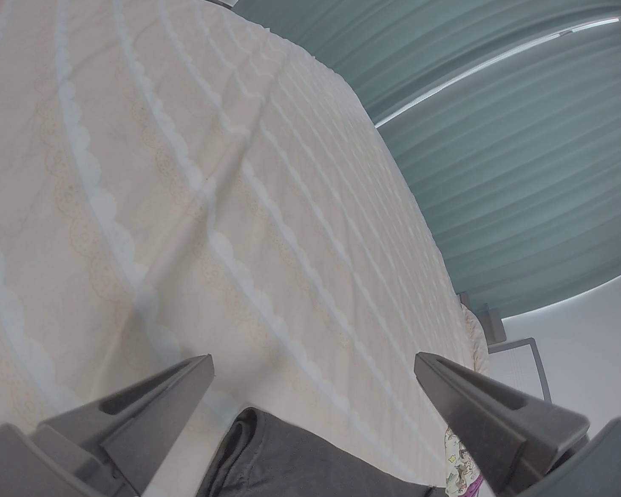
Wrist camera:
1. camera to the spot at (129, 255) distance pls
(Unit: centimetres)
11.3
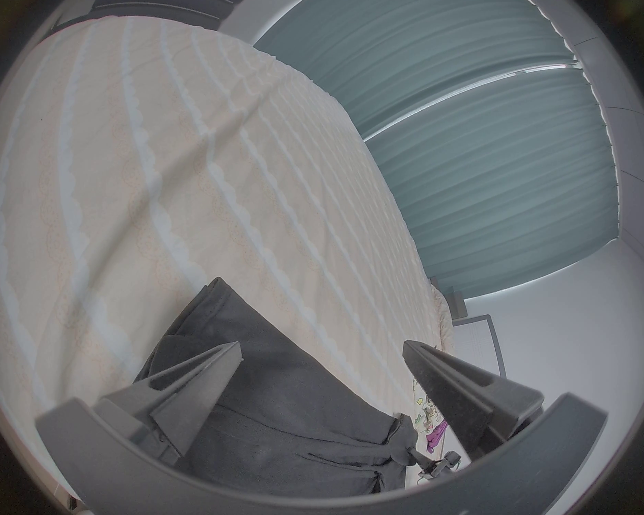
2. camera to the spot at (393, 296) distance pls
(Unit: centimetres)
49.2
